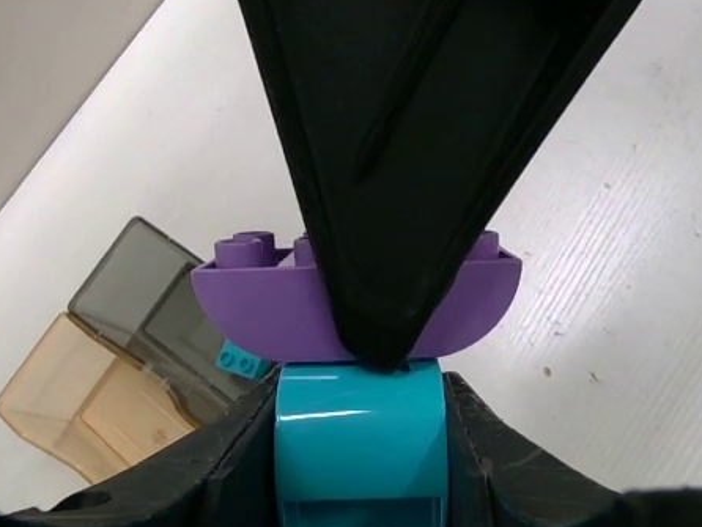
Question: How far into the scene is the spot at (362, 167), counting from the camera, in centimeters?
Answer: Approximately 10.3 cm.

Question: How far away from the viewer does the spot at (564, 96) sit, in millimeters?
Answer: Approximately 94 mm.

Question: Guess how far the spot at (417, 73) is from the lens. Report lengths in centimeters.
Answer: Approximately 9.9 cm.

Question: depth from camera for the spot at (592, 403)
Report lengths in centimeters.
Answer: Approximately 34.4 cm.

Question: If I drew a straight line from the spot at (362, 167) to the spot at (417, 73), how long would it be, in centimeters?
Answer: Approximately 1.7 cm.

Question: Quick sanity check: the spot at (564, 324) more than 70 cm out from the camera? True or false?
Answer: False.

